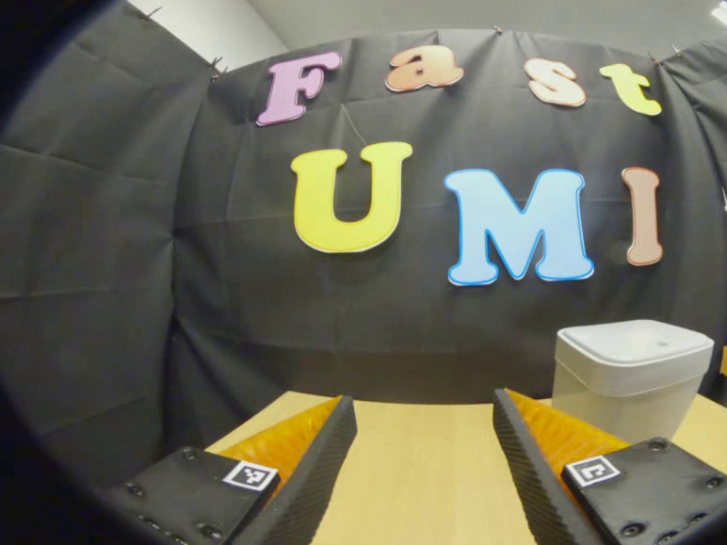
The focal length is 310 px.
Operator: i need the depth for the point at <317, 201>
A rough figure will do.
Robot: Around 32 in.
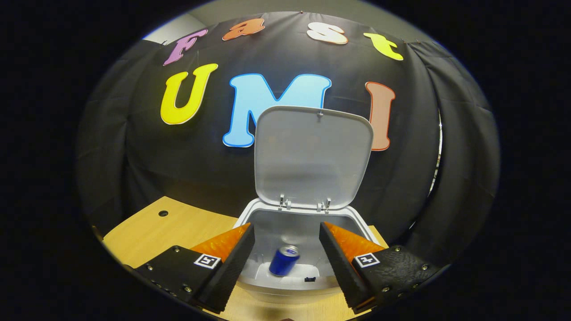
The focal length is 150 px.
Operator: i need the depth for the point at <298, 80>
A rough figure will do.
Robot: Around 15 in.
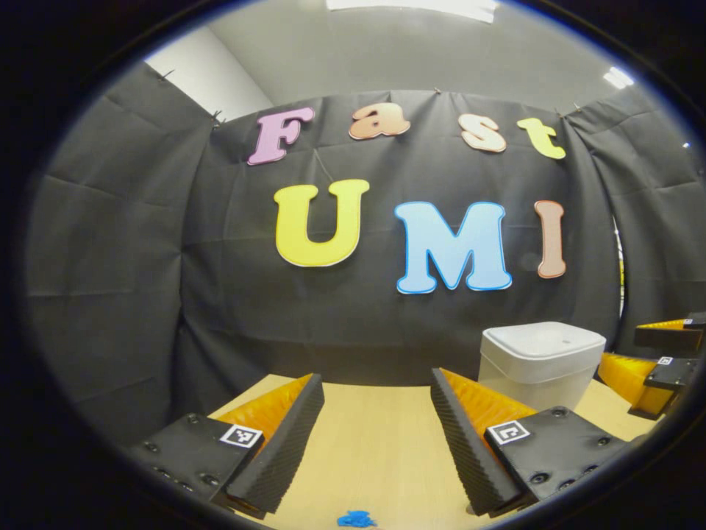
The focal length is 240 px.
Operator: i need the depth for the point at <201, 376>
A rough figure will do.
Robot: Around 32 in.
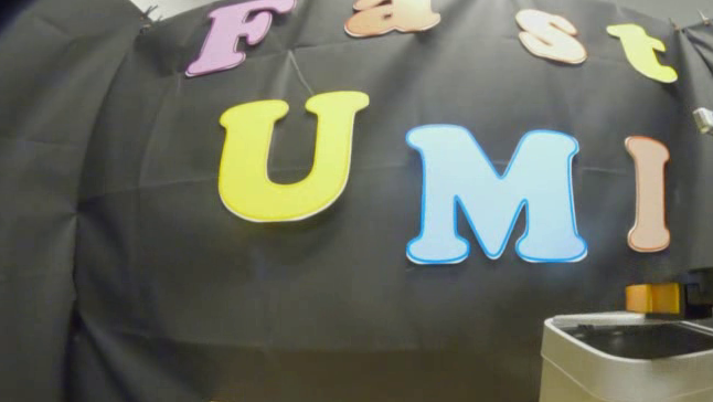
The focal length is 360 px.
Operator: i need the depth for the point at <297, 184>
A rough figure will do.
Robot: Around 30 in.
